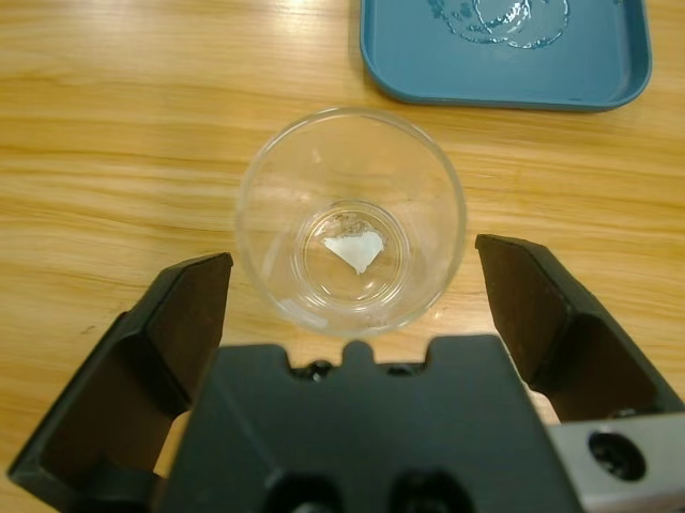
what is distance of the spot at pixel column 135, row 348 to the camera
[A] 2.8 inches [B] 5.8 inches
A
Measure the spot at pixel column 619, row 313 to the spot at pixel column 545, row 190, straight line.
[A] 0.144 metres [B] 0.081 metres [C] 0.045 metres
B
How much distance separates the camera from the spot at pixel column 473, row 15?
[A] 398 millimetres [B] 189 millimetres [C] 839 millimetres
B
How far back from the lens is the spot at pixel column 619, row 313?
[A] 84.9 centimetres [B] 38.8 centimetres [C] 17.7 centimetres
C
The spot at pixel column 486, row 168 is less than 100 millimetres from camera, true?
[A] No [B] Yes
A
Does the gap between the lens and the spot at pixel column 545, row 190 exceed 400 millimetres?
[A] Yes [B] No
B
